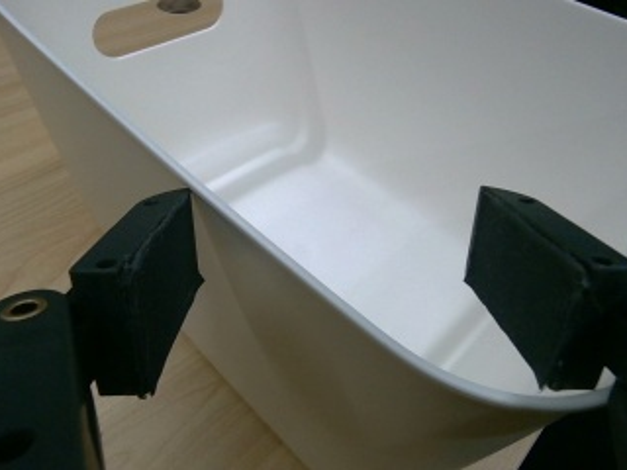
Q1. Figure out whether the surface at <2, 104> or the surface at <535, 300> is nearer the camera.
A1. the surface at <535, 300>

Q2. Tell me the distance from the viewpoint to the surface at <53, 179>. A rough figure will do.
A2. approximately 11 inches

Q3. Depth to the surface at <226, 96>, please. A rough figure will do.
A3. approximately 11 inches

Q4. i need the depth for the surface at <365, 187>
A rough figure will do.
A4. approximately 12 inches

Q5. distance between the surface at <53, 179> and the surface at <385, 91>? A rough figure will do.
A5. approximately 9 inches

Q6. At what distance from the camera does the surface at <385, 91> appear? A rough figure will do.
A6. approximately 11 inches

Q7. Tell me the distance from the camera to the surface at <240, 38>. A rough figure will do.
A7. approximately 11 inches

